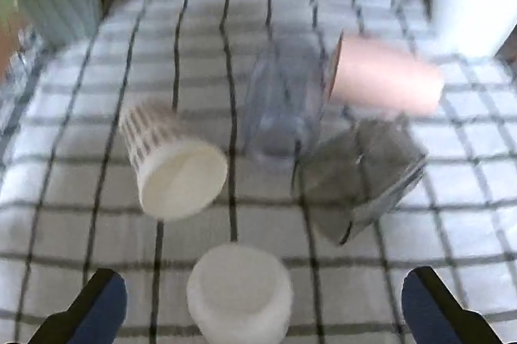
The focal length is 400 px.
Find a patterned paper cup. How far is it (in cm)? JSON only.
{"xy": [173, 161], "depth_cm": 27.5}
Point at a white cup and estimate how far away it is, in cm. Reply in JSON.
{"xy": [240, 310], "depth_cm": 21.2}
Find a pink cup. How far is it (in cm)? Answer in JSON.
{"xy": [386, 84], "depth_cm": 35.0}
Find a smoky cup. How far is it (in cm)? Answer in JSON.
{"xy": [361, 177], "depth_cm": 33.0}
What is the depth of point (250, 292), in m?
0.219
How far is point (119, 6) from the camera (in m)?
0.534
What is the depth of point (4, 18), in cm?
34.4
